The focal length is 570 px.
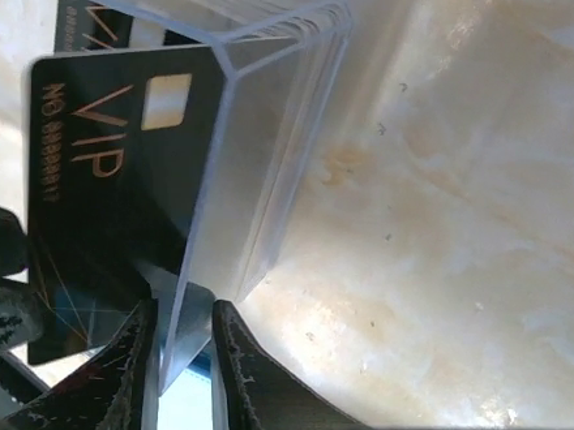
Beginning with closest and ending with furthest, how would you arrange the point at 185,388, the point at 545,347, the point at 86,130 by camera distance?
the point at 86,130, the point at 545,347, the point at 185,388

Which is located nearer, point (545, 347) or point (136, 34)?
point (136, 34)

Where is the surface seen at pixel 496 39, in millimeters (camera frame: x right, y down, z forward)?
(45, -38, 131)

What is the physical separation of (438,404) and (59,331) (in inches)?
4.55

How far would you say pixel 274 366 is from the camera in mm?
98

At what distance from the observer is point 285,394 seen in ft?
0.282

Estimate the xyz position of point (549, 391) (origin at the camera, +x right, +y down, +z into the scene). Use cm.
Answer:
(6.9, 4.7, 15.9)

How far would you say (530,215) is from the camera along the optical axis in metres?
0.143

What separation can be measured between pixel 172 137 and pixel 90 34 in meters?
0.035

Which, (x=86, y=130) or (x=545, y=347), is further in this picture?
(x=545, y=347)

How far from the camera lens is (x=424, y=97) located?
0.143m

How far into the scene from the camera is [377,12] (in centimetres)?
14.0

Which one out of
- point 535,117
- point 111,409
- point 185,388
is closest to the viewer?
point 111,409

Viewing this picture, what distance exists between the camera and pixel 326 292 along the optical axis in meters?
0.180

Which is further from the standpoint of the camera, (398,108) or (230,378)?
(398,108)

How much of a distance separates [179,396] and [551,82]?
0.185 metres

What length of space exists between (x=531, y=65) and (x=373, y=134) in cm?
3.9

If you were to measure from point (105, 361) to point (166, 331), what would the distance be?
0.138ft

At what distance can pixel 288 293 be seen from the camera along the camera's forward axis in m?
0.187

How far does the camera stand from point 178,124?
0.123 metres

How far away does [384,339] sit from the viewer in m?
0.177

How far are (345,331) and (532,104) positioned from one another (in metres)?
0.086

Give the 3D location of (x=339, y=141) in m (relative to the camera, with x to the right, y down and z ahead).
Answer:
(0.014, -0.020, 0.157)
